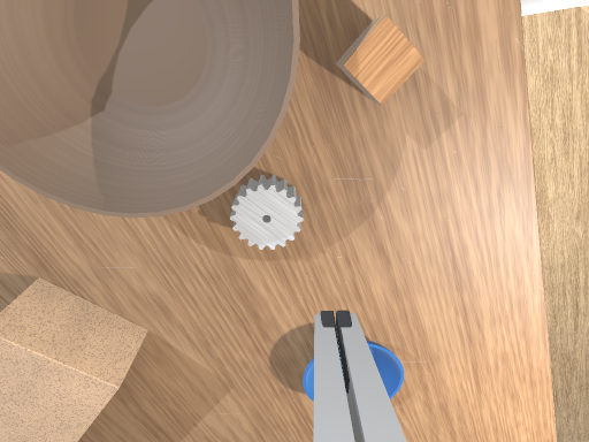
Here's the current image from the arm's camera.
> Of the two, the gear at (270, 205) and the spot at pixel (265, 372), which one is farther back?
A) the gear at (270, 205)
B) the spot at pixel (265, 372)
B
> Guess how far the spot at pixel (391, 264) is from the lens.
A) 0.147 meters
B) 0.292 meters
B
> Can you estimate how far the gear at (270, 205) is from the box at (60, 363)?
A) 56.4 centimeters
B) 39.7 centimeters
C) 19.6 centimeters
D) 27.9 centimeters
C
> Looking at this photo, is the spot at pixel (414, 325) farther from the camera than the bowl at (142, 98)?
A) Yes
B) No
A
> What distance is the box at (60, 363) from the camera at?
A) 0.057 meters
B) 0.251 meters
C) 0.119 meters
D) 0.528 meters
B
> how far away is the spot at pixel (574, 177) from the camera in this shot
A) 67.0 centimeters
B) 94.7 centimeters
B
